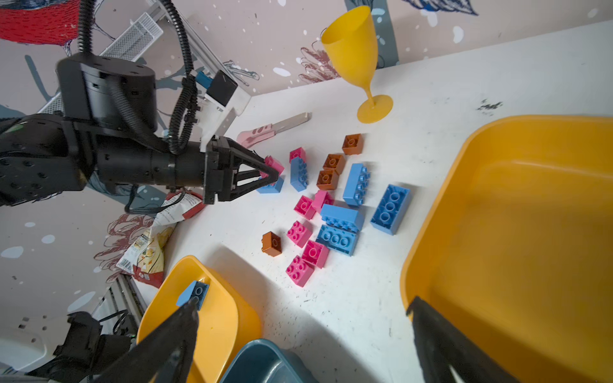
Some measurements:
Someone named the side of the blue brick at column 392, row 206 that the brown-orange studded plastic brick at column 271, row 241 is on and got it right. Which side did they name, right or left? left
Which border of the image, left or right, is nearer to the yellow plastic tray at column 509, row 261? right
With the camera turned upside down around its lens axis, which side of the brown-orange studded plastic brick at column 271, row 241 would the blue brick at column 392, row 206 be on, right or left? left
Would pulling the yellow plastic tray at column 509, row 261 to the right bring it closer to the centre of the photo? no
